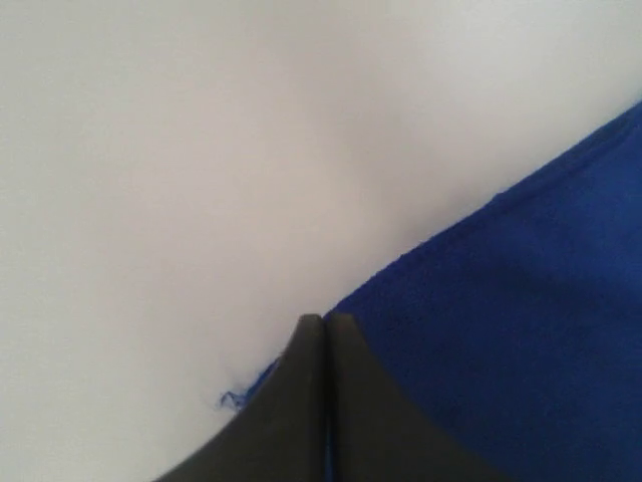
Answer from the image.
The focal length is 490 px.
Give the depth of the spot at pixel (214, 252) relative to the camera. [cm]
I'd estimate 18.2 cm.
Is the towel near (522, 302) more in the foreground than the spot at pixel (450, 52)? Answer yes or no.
yes
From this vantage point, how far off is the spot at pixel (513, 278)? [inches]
Maybe 6.9 in.
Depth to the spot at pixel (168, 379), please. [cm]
Estimated at 17.0 cm.
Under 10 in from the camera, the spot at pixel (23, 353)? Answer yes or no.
yes
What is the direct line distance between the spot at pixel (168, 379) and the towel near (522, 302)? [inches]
The distance is about 4.9 in.
